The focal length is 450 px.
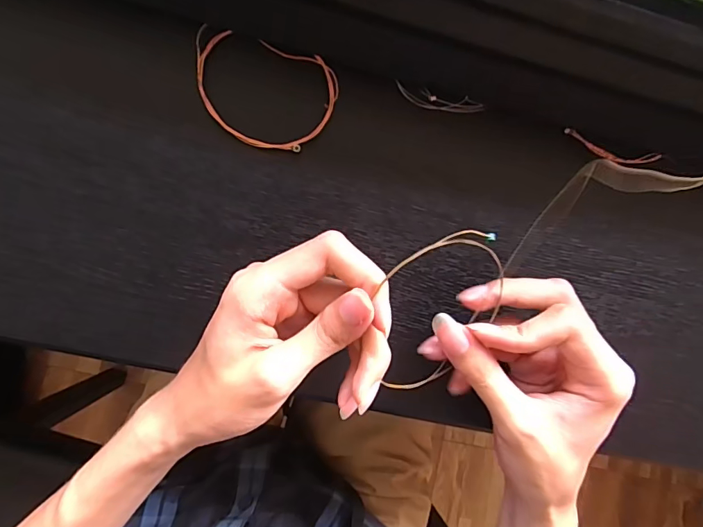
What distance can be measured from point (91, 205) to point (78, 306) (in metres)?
0.06

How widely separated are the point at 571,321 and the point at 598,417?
52 millimetres

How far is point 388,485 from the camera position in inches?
17.16

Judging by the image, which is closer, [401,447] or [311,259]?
[311,259]

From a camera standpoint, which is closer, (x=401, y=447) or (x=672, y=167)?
(x=672, y=167)

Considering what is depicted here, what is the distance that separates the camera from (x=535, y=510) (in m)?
0.24

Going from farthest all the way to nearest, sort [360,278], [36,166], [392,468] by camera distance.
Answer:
1. [392,468]
2. [36,166]
3. [360,278]

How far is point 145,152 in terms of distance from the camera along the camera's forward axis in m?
0.25

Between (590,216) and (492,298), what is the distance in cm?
10.4

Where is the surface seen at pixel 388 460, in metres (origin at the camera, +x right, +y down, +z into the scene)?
(0.036, 0.192, 0.438)

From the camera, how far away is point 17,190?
0.24 m

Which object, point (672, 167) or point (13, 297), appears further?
point (672, 167)

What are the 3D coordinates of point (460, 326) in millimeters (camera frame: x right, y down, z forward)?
(54, 32, 226)

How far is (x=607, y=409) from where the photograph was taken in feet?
0.73

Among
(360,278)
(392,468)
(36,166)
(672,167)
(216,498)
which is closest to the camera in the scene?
(360,278)

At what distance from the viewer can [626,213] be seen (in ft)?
0.92

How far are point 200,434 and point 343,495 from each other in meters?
0.24

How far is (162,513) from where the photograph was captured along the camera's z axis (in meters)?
0.36

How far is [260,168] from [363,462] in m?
0.32

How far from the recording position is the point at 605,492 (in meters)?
1.07

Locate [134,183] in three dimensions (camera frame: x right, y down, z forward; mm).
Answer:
(-121, -44, 248)

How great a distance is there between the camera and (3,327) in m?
0.24

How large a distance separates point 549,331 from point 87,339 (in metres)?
0.24
